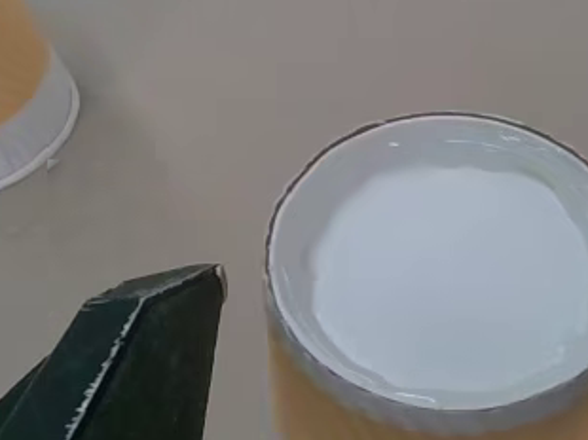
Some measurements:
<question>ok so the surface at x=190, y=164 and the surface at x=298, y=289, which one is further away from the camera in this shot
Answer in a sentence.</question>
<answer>The surface at x=190, y=164, it's more distant.</answer>
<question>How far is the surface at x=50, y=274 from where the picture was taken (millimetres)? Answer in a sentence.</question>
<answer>The camera is 218 mm from the surface at x=50, y=274.</answer>
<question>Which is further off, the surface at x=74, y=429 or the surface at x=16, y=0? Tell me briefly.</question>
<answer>Farther: the surface at x=16, y=0</answer>
